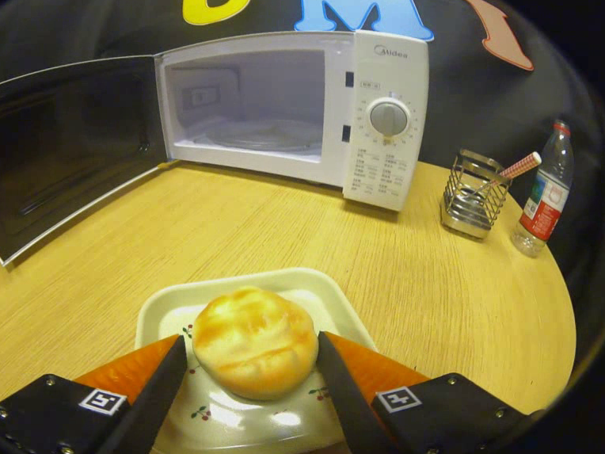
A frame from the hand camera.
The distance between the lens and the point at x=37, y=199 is 20.4 cm.
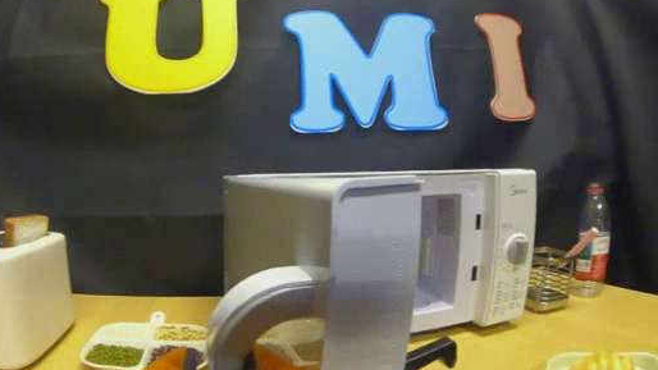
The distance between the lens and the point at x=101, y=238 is 72.7 cm.
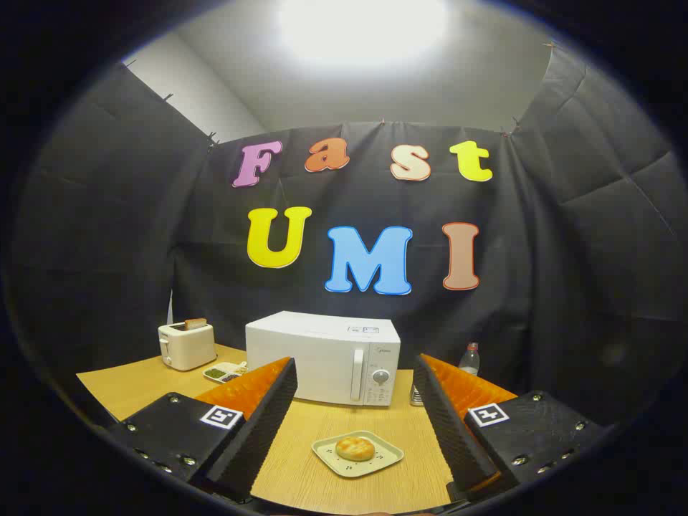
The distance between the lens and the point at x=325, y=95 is 175.4 cm.
